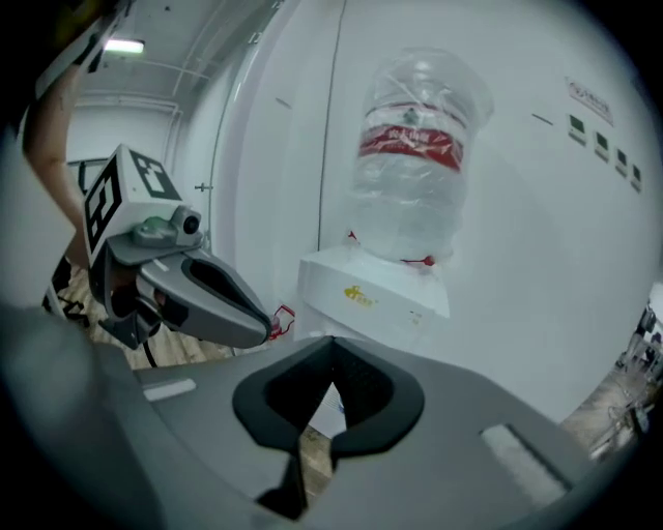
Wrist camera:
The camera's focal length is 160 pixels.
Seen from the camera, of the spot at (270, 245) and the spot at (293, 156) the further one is the spot at (270, 245).
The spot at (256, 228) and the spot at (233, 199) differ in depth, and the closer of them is the spot at (233, 199).
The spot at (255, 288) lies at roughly 746 millimetres from the camera.
